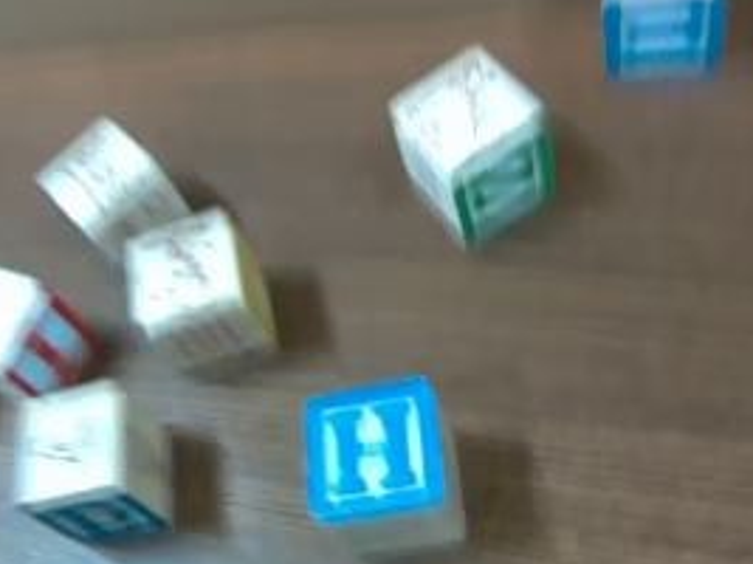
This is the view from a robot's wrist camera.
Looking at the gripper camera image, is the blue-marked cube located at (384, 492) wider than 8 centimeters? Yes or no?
no
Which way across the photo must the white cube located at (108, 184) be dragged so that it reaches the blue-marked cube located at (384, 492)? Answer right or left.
right
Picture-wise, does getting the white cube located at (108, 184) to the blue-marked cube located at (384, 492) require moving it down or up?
down
